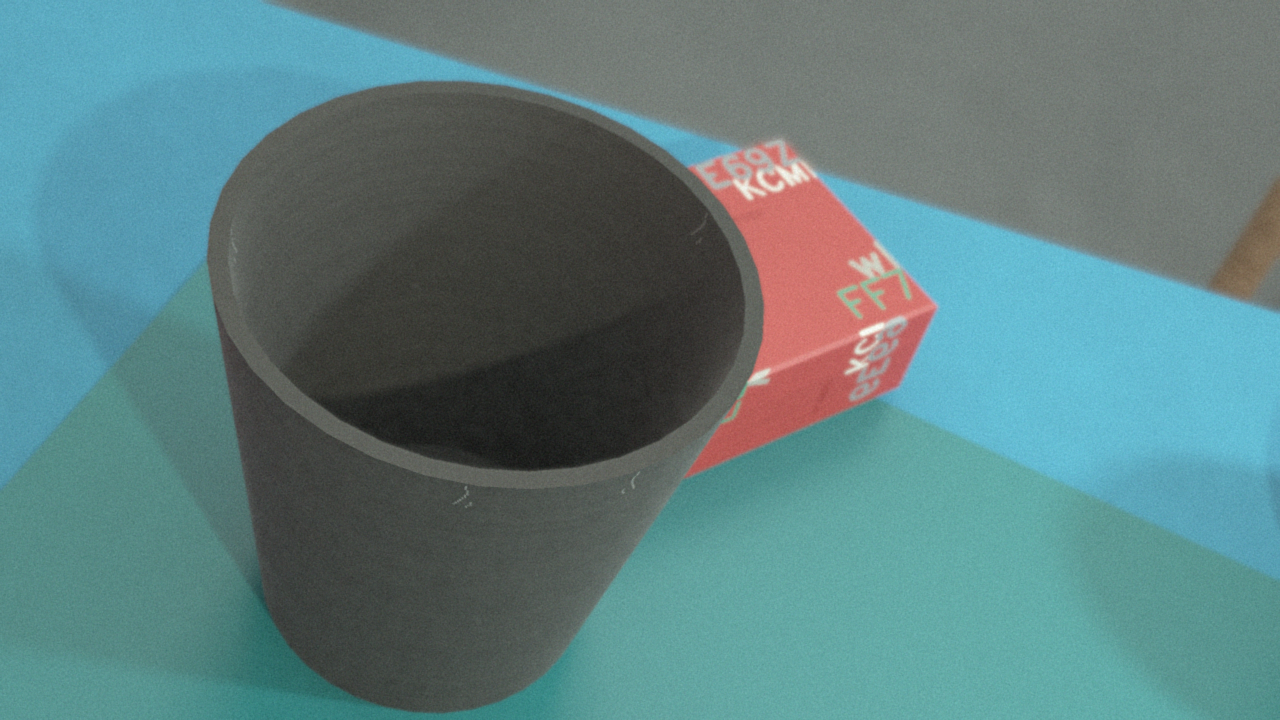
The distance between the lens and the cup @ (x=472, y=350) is 328 mm.
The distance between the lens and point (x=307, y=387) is 314 mm.
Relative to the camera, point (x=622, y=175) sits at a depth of 298 mm.
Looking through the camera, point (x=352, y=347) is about 319 mm away.
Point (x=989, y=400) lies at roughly 388 mm from the camera.
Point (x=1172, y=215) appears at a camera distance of 1696 mm.
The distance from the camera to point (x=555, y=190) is 305 mm.
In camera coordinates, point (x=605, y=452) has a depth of 320 mm.
